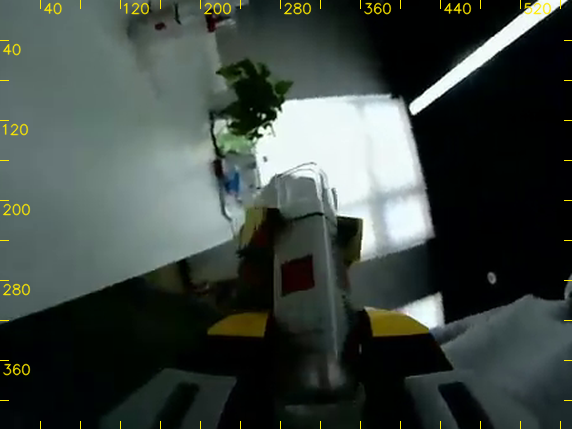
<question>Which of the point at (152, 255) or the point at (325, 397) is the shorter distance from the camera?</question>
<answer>the point at (325, 397)</answer>
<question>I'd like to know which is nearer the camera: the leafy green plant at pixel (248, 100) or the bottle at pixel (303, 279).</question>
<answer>the bottle</answer>
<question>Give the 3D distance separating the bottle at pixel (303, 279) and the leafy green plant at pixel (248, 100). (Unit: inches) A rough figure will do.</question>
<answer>47 in</answer>
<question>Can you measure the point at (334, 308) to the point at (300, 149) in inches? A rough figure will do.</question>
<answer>103 in</answer>
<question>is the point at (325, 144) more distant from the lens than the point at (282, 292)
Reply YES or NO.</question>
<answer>YES</answer>
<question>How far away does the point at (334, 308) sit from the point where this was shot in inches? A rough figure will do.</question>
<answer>4 in</answer>
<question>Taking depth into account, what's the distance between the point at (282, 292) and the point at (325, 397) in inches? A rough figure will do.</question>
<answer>2 in</answer>
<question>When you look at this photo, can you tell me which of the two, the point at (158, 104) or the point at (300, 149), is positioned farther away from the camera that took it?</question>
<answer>the point at (300, 149)</answer>
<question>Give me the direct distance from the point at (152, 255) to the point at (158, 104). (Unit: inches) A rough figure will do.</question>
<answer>11 in</answer>
